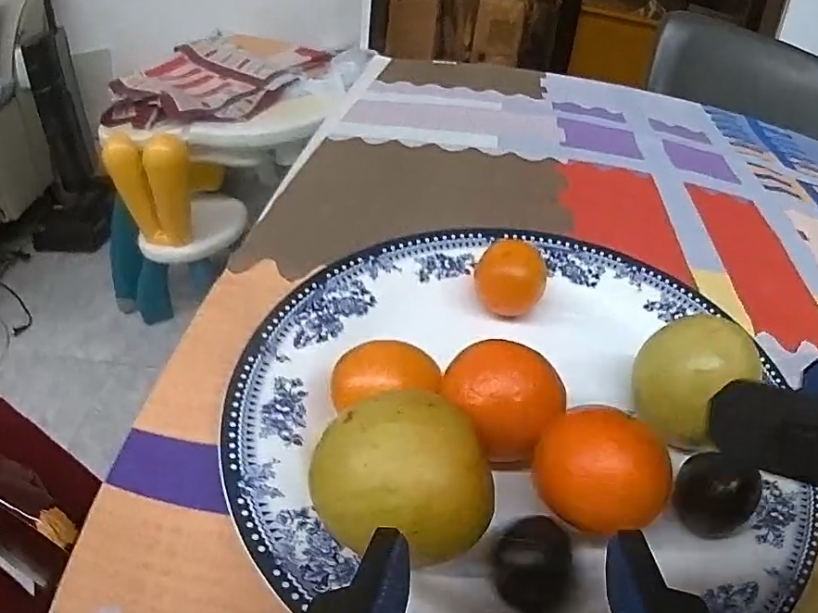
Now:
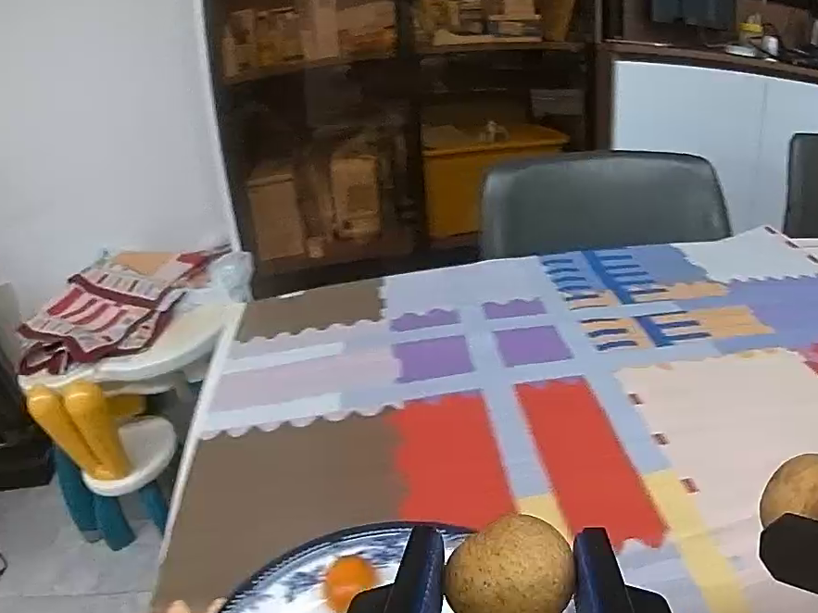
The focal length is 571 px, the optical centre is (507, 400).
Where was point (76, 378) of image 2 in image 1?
[162, 133]
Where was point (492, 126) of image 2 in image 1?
[653, 4]
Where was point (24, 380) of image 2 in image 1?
[104, 130]
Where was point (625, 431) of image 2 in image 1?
[795, 255]
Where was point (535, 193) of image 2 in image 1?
[709, 53]
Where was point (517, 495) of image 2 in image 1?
[689, 264]
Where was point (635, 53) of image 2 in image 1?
out of view
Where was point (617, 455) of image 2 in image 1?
[789, 270]
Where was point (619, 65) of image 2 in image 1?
out of view
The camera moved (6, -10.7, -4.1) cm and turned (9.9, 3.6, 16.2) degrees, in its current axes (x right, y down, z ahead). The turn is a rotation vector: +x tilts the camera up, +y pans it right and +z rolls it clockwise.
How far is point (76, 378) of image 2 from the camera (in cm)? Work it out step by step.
Same point in image 1: (162, 133)
Lens distortion: too large to triangulate
Depth by eye ≈ 91.9 cm
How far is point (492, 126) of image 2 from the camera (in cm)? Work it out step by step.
Same point in image 1: (653, 4)
Lens distortion: too large to triangulate
Depth by eye ≈ 122.7 cm
